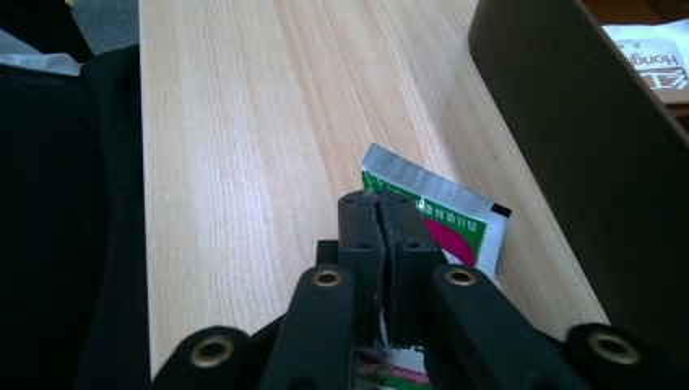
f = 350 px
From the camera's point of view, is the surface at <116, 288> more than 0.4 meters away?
no
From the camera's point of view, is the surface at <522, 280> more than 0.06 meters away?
yes
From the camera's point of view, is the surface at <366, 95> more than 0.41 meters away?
no
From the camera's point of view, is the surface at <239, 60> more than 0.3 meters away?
no
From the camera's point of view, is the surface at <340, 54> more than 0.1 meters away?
yes
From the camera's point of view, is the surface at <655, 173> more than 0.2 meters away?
no
